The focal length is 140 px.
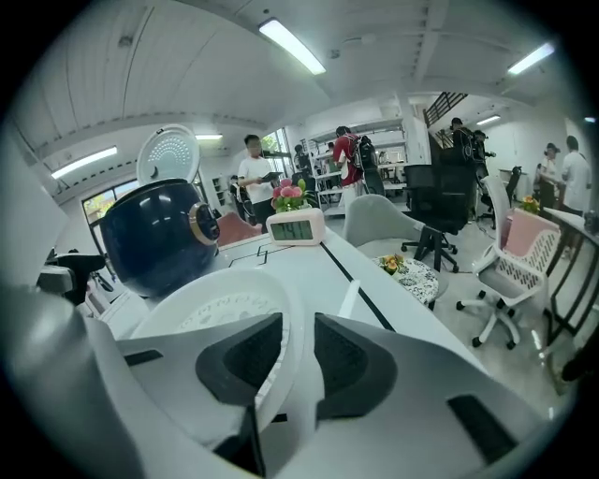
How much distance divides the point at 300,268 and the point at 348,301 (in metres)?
0.111

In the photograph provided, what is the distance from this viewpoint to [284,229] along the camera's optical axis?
1.057ft

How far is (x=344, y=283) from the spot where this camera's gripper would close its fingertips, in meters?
0.117

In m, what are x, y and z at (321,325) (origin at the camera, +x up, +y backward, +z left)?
(-0.058, -0.092, -0.015)

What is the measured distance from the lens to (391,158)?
2.413m

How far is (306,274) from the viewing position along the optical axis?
0.775 feet

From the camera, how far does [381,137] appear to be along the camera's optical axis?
2.300m

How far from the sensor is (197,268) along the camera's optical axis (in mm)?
269

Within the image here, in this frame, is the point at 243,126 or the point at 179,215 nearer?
the point at 179,215

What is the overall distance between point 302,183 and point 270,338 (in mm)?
364

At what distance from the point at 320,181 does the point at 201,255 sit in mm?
3362

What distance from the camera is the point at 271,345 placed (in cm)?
8.0

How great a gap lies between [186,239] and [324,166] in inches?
138.88

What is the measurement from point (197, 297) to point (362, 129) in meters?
3.546

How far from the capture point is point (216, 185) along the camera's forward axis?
12.363 ft

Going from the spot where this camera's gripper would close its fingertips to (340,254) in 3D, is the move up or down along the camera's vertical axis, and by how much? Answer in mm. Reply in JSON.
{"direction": "up", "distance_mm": 32}

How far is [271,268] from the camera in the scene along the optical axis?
278 mm

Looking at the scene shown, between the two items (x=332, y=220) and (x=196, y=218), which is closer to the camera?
(x=196, y=218)

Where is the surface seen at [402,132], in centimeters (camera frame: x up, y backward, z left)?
(227.1, -203.5, -207.0)

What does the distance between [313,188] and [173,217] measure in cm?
247.8

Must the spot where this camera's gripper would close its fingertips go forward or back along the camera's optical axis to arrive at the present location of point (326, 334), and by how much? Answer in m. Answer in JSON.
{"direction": "back", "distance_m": 0.020}

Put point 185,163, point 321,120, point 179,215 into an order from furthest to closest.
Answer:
point 321,120 → point 185,163 → point 179,215

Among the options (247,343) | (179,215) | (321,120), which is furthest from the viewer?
(321,120)

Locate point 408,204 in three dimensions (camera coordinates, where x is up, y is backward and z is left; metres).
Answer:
(0.538, -1.598, -1.454)

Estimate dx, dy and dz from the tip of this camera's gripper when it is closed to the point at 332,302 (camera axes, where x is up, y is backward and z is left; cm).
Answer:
(-2.3, -6.7, -4.8)

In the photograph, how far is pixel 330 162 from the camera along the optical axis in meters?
2.994

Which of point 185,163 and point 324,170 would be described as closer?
point 185,163
